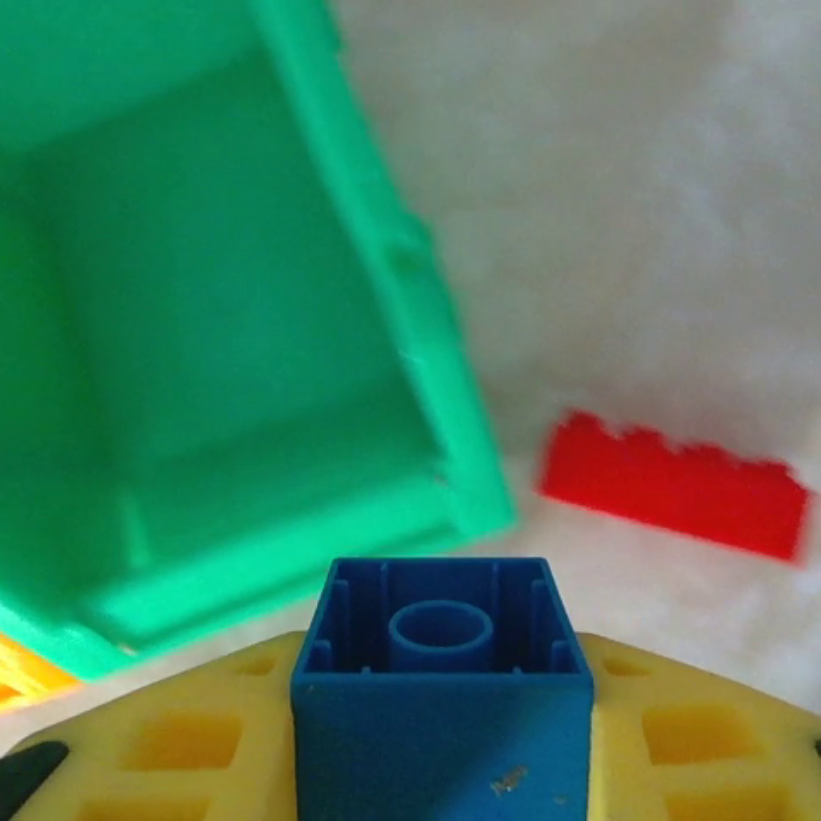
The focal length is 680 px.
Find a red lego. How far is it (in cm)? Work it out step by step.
Position in the image: (673, 485)
Edges: (546, 451), (813, 520)
Size in pixels = sqrt((813 - 546)**2 + (520 - 451)**2) = 276 px
Physical size ~ 6.5 cm
Distance from the camera = focal length * physical size / size in pixels = 680 * 6.5 / 276 = 16.0 cm
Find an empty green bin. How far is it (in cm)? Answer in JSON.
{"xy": [162, 306], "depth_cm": 21.3}
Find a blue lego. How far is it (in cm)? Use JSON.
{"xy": [442, 658], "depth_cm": 7.7}
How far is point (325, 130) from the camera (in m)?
0.132
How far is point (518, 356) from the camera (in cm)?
20.2
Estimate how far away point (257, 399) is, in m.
0.207
